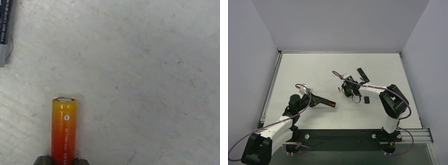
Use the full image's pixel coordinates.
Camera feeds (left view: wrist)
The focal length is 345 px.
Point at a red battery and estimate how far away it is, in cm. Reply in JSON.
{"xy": [63, 129], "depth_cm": 13.8}
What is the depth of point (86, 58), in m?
0.14
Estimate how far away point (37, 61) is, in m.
0.14
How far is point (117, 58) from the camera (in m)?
0.14
